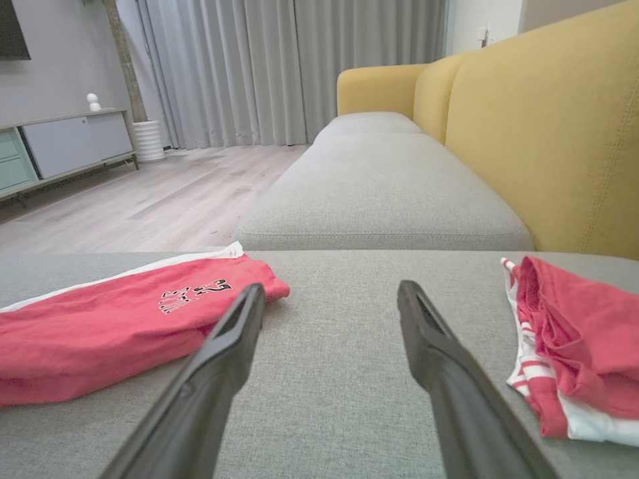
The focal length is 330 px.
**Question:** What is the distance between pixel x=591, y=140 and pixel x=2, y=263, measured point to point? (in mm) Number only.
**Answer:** 876

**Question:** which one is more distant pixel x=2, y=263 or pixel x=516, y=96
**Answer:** pixel x=516, y=96

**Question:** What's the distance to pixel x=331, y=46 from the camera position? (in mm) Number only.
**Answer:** 3285

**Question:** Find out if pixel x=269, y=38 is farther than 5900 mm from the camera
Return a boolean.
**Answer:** false

